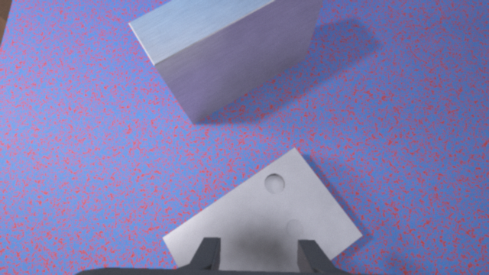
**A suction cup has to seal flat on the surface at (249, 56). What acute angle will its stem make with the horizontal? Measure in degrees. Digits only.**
0

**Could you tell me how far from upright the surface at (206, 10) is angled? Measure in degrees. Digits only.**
90

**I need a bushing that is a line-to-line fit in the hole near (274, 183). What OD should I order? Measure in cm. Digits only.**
2.1

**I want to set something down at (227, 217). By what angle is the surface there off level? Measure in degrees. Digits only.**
0

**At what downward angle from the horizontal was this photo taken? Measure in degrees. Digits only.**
72

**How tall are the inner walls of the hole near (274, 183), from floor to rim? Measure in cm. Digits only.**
1.3

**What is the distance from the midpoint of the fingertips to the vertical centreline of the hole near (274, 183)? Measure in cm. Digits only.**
5.4

